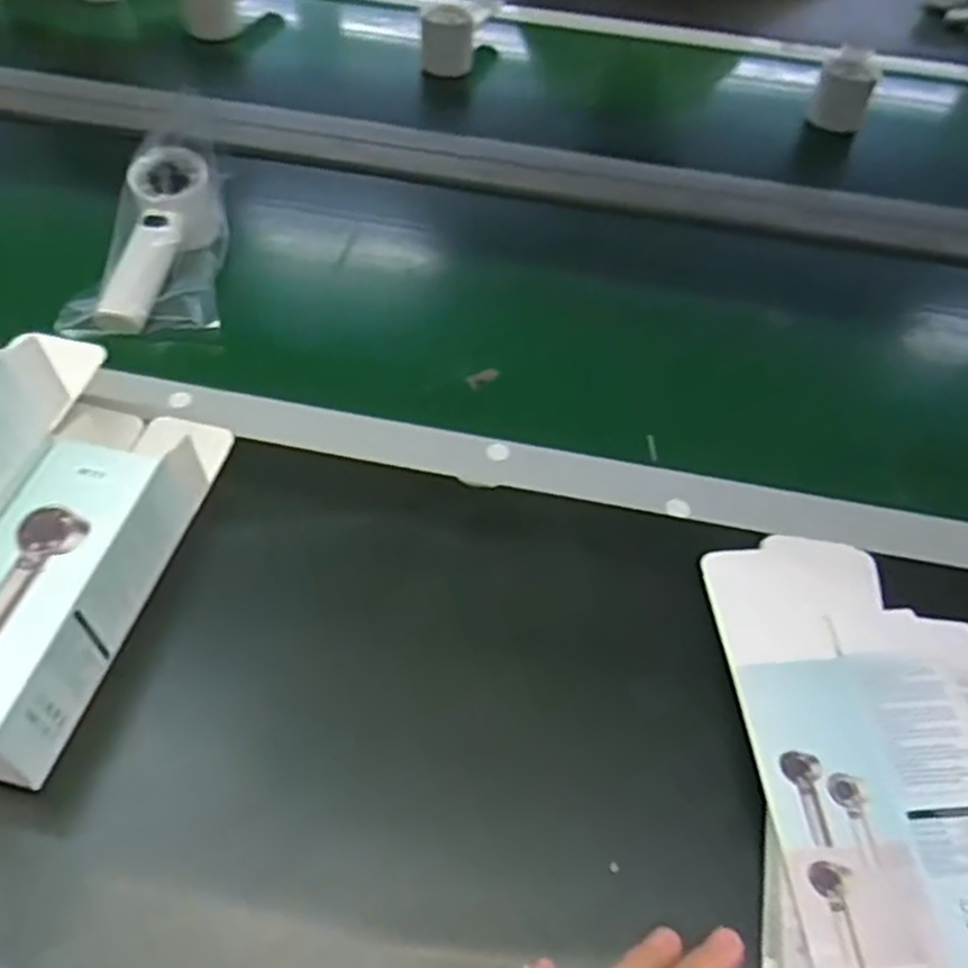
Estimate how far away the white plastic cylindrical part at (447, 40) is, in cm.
90.6
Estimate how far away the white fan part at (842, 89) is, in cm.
87.3
